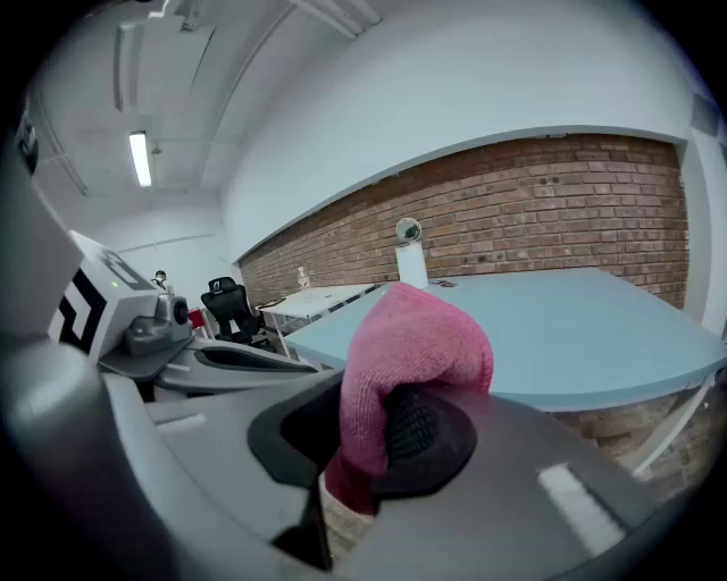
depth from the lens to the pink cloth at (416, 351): 8 centimetres
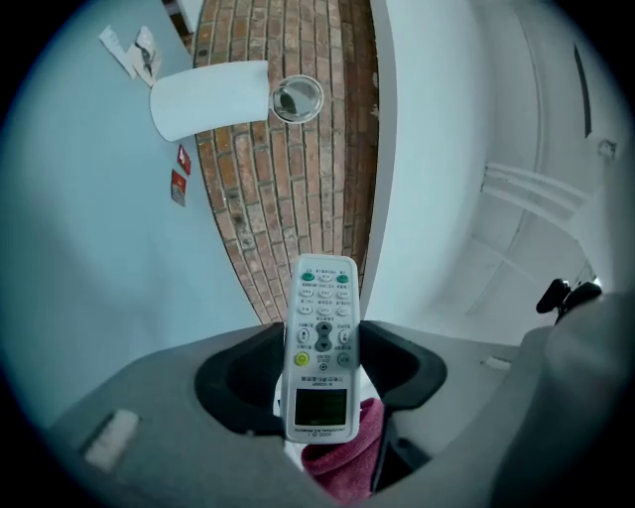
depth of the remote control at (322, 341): 8 centimetres
